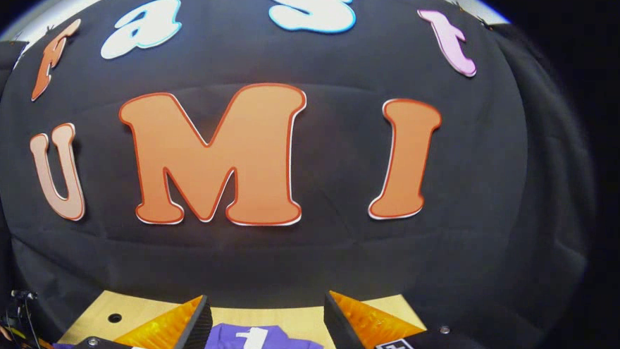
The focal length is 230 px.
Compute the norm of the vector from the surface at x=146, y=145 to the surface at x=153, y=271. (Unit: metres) 0.383 metres
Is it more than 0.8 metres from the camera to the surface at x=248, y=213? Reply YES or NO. NO
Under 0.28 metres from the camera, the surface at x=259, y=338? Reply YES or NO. NO
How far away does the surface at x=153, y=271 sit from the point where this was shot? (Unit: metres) 0.428 metres
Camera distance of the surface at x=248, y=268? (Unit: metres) 0.468 metres
